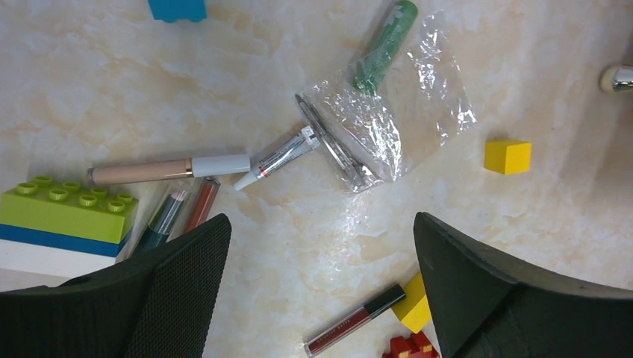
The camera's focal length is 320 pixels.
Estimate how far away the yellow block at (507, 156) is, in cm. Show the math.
True span ≈ 2.9 cm
Endpoints: (507, 139), (507, 174)
Span in pixels = 174 - 139 = 35 px
Depth = focal length * true span / span in pixels = 320 * 2.9 / 35 = 26.5 cm
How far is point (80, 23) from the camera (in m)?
0.20
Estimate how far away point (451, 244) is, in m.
0.11
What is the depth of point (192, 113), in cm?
22.3
